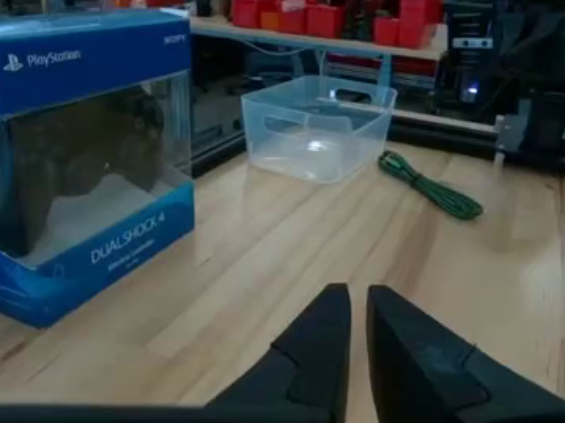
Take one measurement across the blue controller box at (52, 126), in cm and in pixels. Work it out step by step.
Actual size ≈ 18.8 cm
Endpoints: (45, 16), (66, 312)
Apparent size = √((66 − 45)² + (312 − 16)²) = 297 px
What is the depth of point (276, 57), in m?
3.53
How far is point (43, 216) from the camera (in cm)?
32.5
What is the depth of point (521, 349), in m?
0.35
